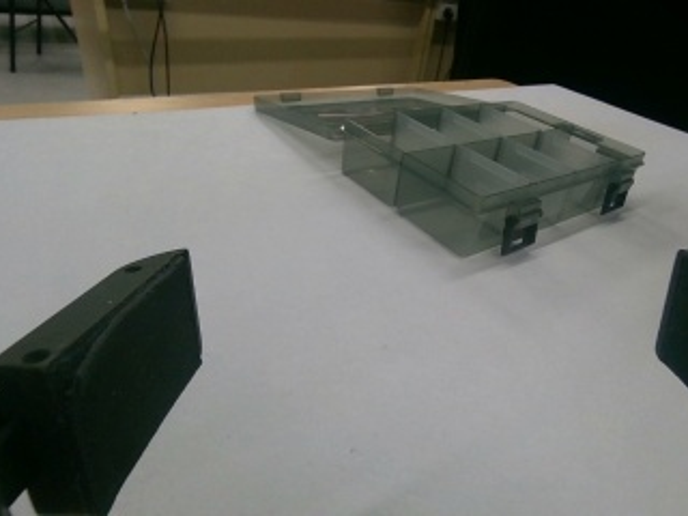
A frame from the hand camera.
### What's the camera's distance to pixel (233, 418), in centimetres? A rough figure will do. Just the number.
17

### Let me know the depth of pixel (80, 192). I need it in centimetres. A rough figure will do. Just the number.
28

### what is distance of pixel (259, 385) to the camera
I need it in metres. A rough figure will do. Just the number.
0.18

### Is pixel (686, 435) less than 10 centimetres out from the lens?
No

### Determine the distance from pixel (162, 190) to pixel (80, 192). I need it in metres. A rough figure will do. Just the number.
0.04

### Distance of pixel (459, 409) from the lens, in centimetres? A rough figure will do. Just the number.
18

